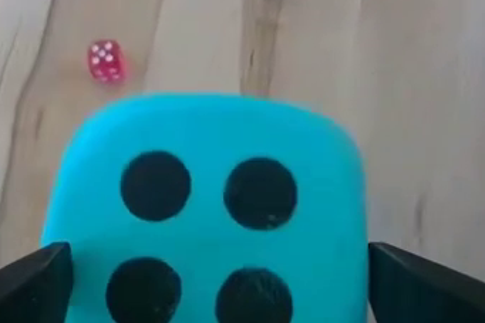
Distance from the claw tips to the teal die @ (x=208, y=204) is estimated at 14 millimetres.
